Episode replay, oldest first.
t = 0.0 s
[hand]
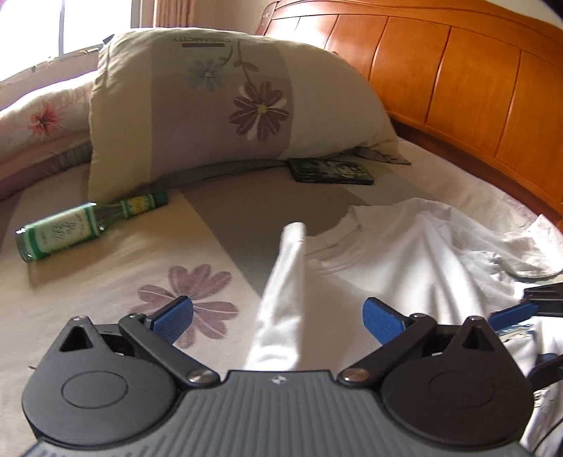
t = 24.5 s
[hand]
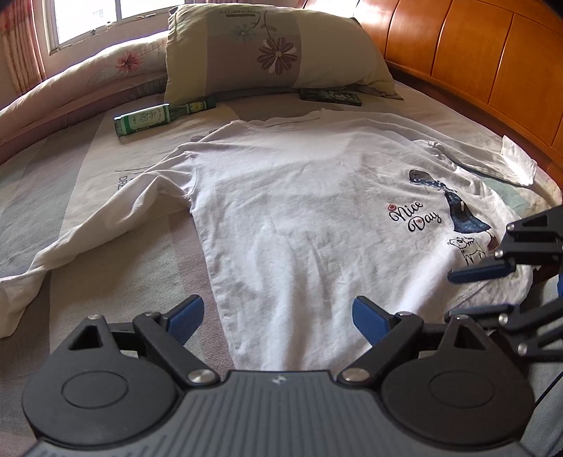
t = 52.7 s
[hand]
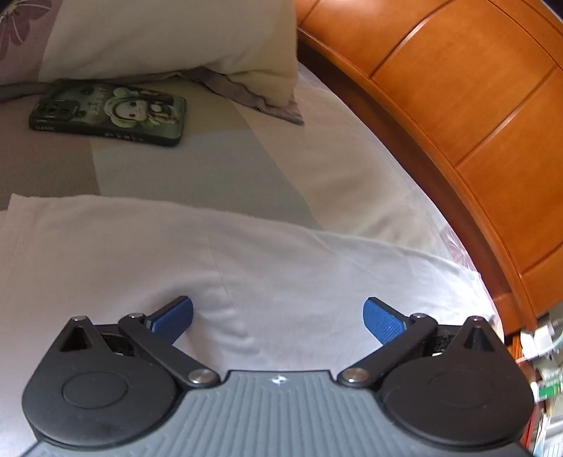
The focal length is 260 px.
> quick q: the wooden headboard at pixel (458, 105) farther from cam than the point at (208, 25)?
yes
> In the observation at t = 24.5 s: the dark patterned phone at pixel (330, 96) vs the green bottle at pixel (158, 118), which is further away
the dark patterned phone
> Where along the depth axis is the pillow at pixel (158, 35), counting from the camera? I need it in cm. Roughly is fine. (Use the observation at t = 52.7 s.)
18 cm
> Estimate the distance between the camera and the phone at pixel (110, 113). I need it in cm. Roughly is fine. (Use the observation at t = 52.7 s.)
18 cm
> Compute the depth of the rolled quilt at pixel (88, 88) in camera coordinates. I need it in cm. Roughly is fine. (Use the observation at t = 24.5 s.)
55 cm
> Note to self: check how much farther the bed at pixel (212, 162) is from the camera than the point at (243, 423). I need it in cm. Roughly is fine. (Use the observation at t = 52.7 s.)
18 cm
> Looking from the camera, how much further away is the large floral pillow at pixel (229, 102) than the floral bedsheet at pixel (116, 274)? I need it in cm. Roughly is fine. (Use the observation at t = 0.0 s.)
11 cm
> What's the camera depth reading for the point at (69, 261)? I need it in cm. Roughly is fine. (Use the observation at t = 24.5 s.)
24 cm
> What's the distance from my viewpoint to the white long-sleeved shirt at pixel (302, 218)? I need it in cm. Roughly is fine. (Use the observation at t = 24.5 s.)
30 cm
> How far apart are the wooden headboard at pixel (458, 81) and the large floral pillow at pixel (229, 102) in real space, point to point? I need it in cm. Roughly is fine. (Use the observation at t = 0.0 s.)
71 cm
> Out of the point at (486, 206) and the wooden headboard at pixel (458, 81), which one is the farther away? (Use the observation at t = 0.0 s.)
the wooden headboard at pixel (458, 81)
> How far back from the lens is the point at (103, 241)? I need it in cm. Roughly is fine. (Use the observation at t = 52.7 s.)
14 cm
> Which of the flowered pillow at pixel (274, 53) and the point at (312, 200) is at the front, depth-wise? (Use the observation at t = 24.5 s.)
the point at (312, 200)
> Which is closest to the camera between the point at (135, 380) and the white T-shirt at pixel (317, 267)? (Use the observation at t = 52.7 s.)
the point at (135, 380)
